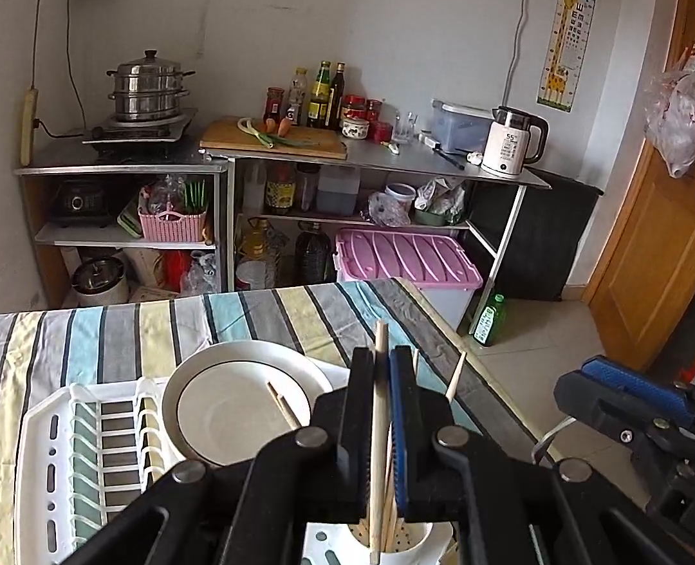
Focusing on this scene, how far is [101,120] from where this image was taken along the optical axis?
4.151 feet

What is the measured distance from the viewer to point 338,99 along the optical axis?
1.401m

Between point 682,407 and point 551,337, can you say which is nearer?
point 682,407

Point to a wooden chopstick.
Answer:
(379, 450)

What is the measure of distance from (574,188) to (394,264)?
1.013 m

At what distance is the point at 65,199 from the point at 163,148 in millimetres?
439

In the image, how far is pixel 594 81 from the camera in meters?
1.539

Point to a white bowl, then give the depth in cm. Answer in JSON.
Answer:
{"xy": [229, 406], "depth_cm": 34.4}

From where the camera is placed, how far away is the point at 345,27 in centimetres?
128.1

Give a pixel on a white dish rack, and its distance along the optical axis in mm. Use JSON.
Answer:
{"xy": [82, 464], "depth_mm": 291}

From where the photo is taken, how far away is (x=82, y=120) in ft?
4.070

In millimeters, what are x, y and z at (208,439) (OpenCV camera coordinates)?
(-119, 133, 304)

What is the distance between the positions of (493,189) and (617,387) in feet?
5.265

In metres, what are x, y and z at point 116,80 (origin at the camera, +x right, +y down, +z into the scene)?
(-0.751, -0.618, 0.983)

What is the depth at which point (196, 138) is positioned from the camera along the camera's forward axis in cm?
122.3

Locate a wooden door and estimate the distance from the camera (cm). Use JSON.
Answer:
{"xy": [692, 174], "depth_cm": 110.0}

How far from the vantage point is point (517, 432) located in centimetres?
42.1

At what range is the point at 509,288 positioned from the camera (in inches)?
75.18

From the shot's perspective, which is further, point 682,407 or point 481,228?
point 481,228

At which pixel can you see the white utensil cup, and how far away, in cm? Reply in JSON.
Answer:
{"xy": [403, 556], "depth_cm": 24.1}

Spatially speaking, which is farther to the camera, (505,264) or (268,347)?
(505,264)

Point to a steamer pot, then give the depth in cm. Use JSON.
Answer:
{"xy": [150, 89], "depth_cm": 101.4}
